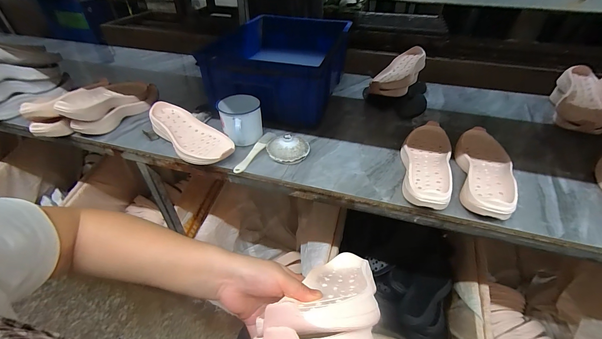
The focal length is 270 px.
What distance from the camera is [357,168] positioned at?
623mm

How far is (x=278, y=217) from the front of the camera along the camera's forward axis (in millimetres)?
1376

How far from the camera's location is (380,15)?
1894 millimetres

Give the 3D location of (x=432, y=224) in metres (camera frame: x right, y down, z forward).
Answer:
(0.262, 0.109, 0.541)

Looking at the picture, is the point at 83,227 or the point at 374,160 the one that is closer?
the point at 83,227

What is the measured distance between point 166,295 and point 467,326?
4.328 feet

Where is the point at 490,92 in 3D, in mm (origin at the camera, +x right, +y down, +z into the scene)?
(650, -266, 933)

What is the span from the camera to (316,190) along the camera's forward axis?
580 millimetres

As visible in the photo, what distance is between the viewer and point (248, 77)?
715 millimetres

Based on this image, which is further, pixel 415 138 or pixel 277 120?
pixel 277 120

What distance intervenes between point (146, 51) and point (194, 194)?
74.8 cm

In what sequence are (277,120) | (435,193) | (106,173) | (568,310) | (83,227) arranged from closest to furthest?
1. (83,227)
2. (435,193)
3. (277,120)
4. (568,310)
5. (106,173)

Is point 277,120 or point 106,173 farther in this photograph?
point 106,173

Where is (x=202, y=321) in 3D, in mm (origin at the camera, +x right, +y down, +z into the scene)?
(-461, 709, 1271)

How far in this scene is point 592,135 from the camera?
2.327ft

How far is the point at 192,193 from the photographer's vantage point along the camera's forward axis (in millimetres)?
1485

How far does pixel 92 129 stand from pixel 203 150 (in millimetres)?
324

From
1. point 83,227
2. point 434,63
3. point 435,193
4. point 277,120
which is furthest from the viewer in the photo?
point 434,63

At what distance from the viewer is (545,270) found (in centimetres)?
109.7

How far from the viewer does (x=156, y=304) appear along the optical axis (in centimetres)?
133.1

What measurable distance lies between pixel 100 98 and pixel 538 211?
3.539 ft

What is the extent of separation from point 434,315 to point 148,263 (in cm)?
82.9

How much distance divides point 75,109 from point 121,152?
0.446 feet
